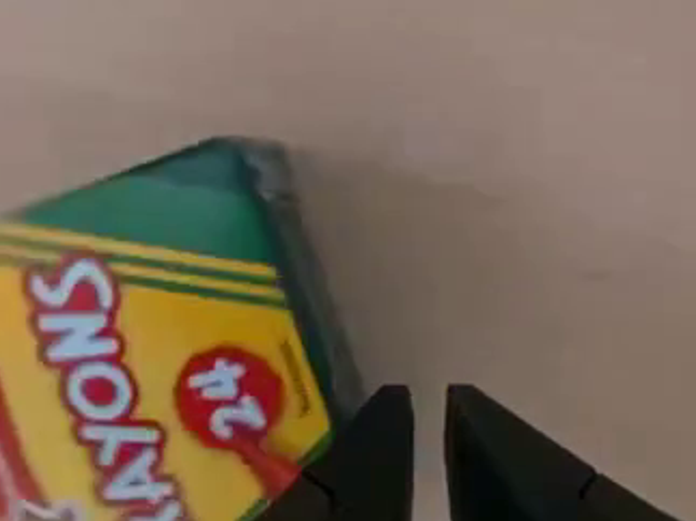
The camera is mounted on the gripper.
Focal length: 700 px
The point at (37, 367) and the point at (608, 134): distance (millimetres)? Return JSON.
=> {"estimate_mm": 101}
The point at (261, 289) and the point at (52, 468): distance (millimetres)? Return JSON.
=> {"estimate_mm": 43}
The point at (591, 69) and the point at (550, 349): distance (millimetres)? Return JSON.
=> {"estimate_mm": 49}
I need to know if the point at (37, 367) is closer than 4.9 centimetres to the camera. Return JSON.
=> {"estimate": false}
